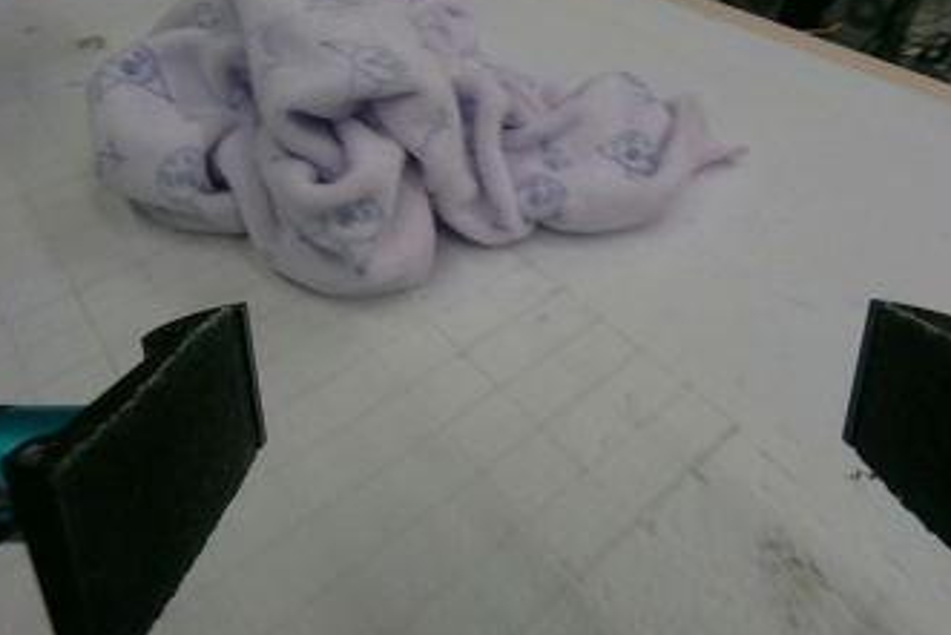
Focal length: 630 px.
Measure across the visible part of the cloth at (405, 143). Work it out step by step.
Real span ≈ 19.7 cm
Edges: (151, 32), (603, 230)
Apparent span = √((603 − 151)² + (230 − 32)²) = 493 px
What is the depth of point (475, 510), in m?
0.173
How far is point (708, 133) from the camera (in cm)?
29.5
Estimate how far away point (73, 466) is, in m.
0.056
